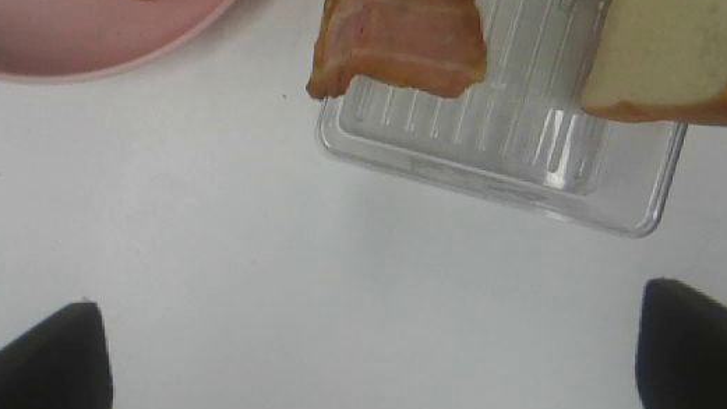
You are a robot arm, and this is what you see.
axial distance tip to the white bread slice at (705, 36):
11.5 centimeters.
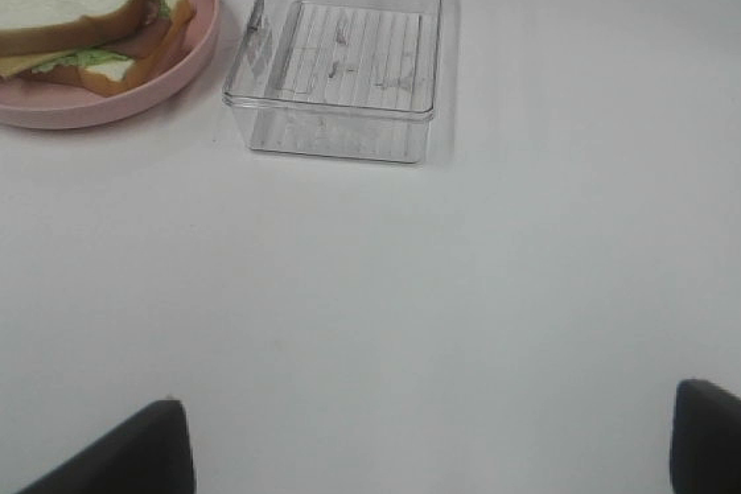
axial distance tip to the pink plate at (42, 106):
36.3 centimeters.
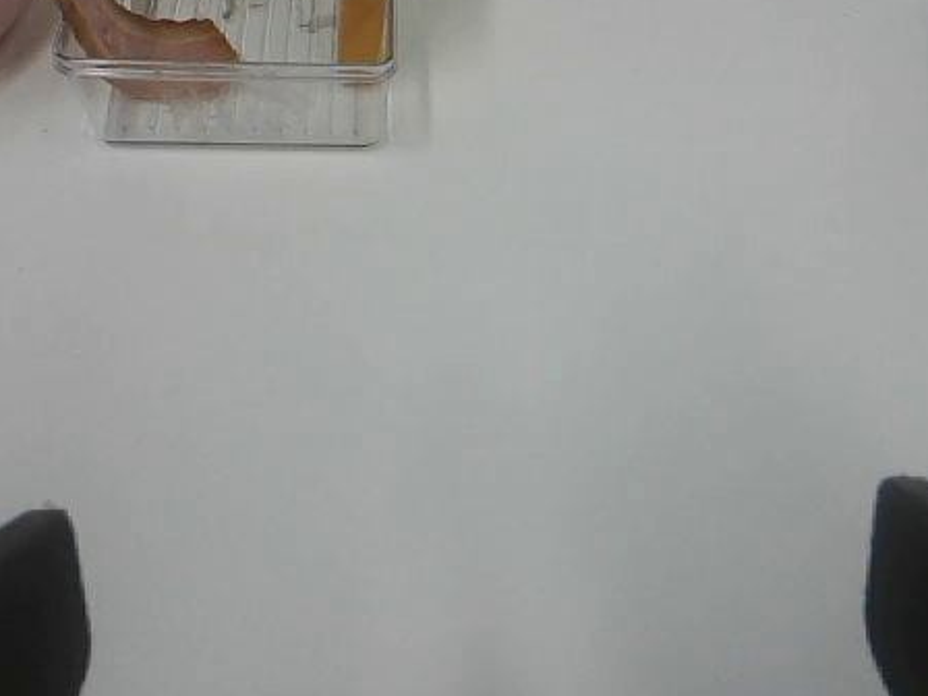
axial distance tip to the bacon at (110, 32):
34.3 centimeters.
